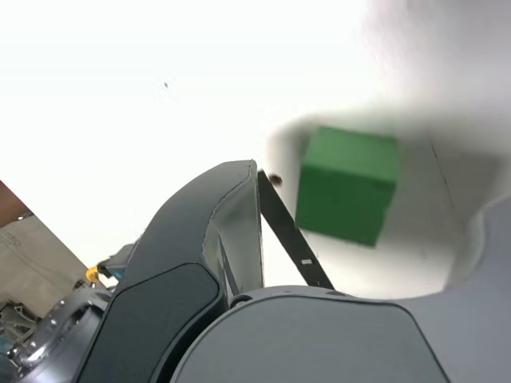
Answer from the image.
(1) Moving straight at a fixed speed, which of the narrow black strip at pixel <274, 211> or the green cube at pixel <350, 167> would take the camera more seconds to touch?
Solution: The narrow black strip.
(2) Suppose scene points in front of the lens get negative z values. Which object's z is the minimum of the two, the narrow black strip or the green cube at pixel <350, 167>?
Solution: The narrow black strip.
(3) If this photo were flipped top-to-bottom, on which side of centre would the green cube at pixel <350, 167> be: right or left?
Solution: Right.
